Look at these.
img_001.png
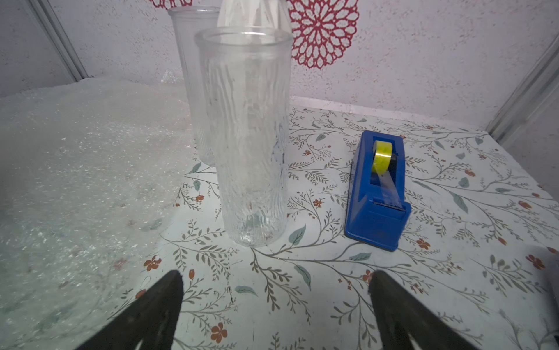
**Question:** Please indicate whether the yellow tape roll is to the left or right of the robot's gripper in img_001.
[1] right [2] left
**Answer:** [1]

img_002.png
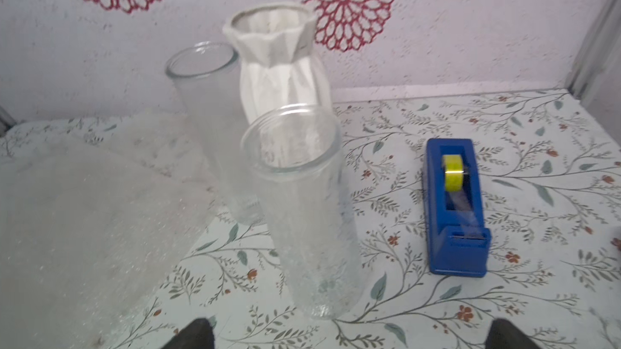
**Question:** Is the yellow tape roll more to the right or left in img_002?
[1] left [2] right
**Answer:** [2]

